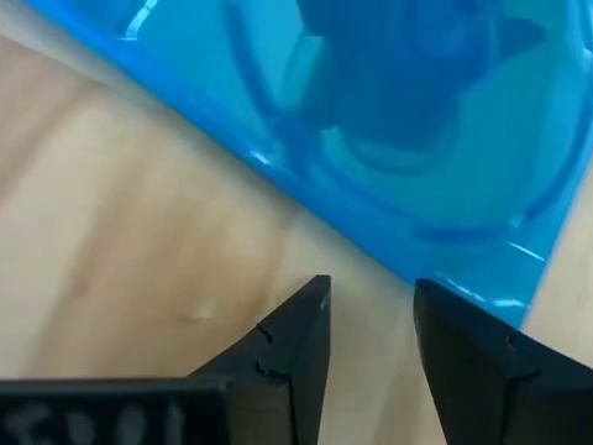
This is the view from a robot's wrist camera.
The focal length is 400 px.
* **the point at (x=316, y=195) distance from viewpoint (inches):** 4.2
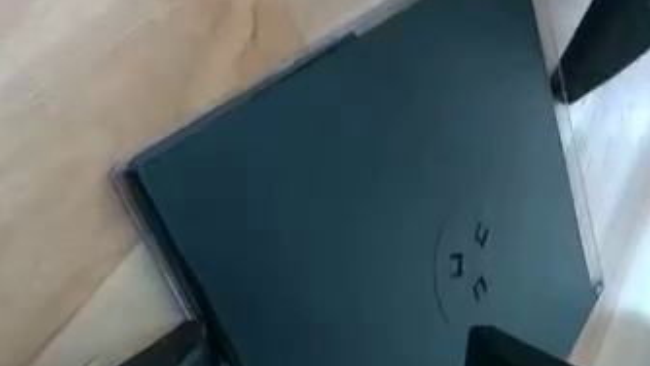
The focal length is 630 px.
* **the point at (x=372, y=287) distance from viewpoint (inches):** 4.3
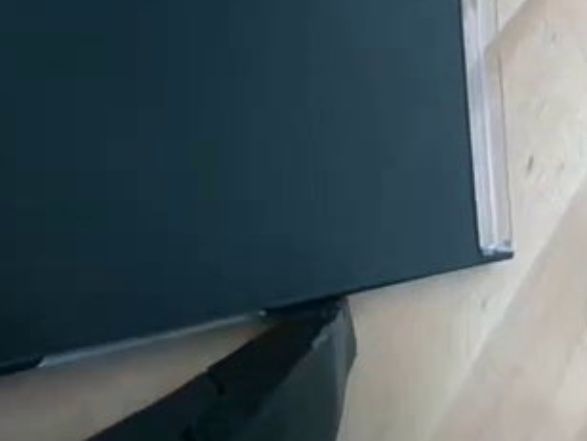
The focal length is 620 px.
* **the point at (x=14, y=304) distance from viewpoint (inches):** 2.9
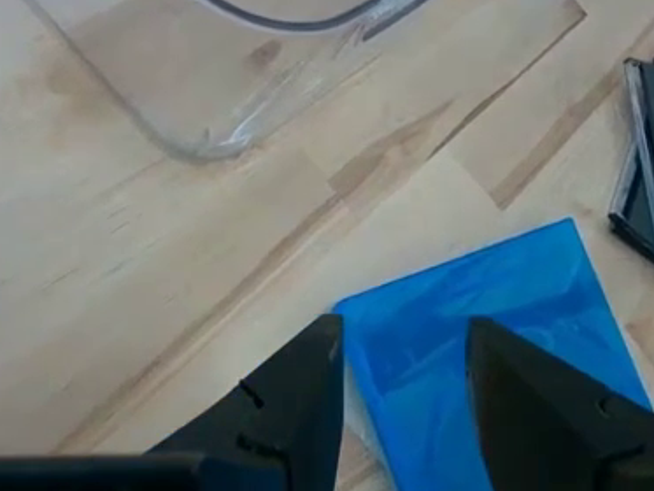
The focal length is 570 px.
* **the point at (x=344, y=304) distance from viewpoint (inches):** 9.1
